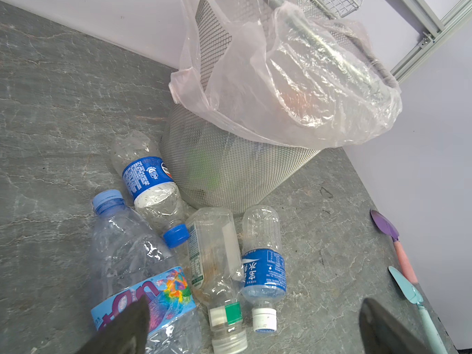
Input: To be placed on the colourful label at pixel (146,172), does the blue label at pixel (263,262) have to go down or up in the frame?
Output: up
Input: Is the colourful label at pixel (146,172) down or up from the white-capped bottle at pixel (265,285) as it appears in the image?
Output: up
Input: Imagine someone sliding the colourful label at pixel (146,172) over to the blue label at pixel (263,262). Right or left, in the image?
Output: right
